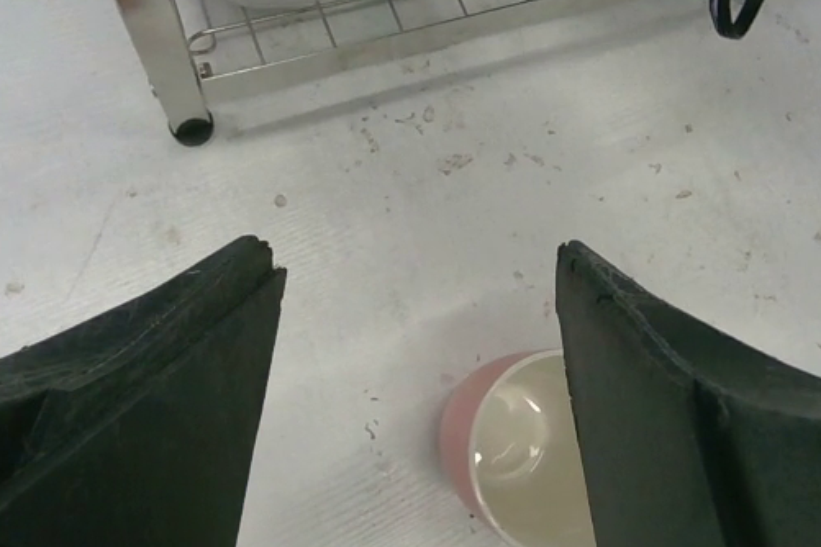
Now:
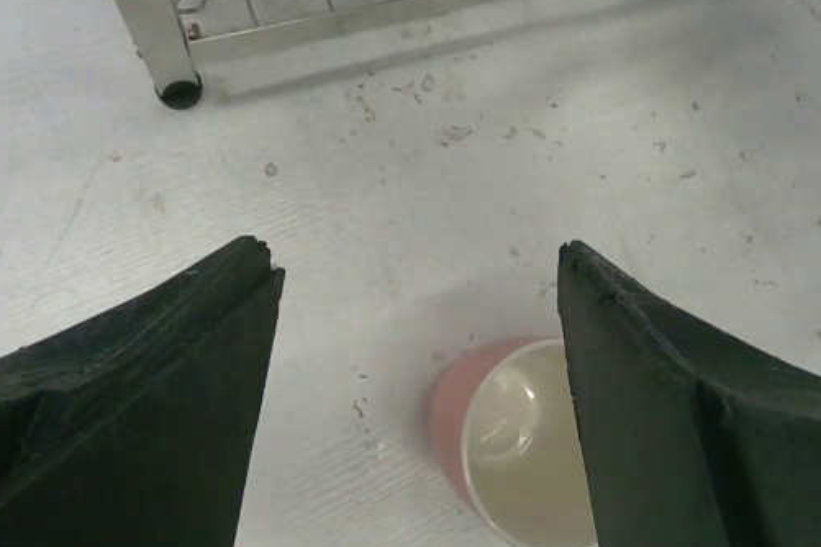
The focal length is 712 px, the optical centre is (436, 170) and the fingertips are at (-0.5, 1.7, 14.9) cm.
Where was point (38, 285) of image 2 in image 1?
[59, 317]
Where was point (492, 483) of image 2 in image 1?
[503, 501]
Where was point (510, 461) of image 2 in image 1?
[521, 479]
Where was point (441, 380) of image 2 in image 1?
[450, 400]
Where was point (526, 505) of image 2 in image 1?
[537, 519]
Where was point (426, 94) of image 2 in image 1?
[428, 124]
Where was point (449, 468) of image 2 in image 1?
[460, 486]
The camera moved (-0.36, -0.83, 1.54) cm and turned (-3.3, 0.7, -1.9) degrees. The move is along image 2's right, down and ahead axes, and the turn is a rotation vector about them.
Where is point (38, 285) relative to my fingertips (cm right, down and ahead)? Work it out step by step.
Match in image 1: (59, 317)
Lens distortion: small
Without the rotation = (59, 317) rotated by (3.3, -0.7, 1.9) degrees = (48, 263)
Parallax in y = 263 - 285 = -22 px
Pixels from centre = 263 - 170 = 93 px
Depth = (focal length * move down - pixels from centre * move ahead) / parallax = (712 * (-0.83) - 93 * 1.54) / (-22) = (-590.96 - 143.22) / (-22) = -734.18 / (-22) = 33.4 cm
Right of the camera: about -18.9 cm
Down from the camera: about 5.4 cm
Offset = (right, down, depth) - fingertips = (-18.9, 5.4, 33.4) - (-0.5, 1.7, 14.9) = (-18.4, 3.7, 18.5) cm
Would the fingertips close on that exact spot? no
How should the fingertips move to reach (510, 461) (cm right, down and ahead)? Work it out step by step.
Match in image 1: (521, 479)
Lens distortion: small
Without the rotation = (521, 479) rotated by (3.3, -0.7, 1.9) degrees = (501, 433)
Parallax in y = 433 - 461 = -28 px
Pixels from centre = 433 - 170 = 263 px
Depth = (focal length * move down - pixels from centre * move ahead) / parallax = (712 * (-0.83) - 263 * 1.54) / (-28) = (-590.96 - 405.02) / (-28) = -995.98 / (-28) = 35.6 cm
Right of the camera = (x - centre x) * depth / focal length = (510 - 436) * 35.6 / 712 = 3.7 cm
Down from the camera = (y - centre y) * depth / focal length = (461 - 170) * 35.6 / 712 = 14.6 cm
Offset = (right, down, depth) - fingertips = (3.7, 14.6, 35.6) - (-0.5, 1.7, 14.9) = (4.2, 12.9, 20.7) cm
Would the fingertips close on that exact spot? no
